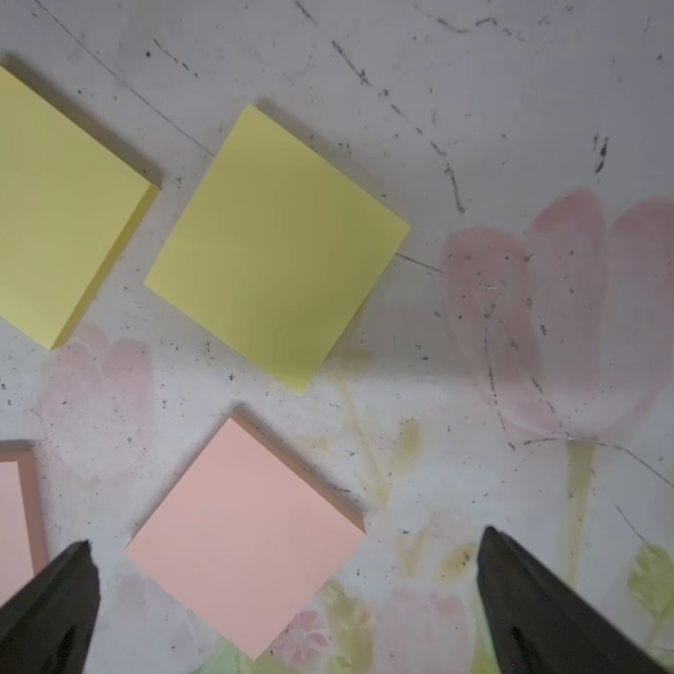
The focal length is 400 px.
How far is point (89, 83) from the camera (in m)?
0.162
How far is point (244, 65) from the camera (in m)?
0.160
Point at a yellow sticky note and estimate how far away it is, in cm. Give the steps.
Pixel: (284, 243)
Edge pixels: (215, 335), (331, 166)
Apparent size = sqrt((331 - 215)**2 + (335 - 166)**2) = 205 px
True size ~ 7.7 cm
Distance = focal length * true size / apparent size = 400 * 7.7 / 205 = 15.0 cm
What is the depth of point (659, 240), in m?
0.165
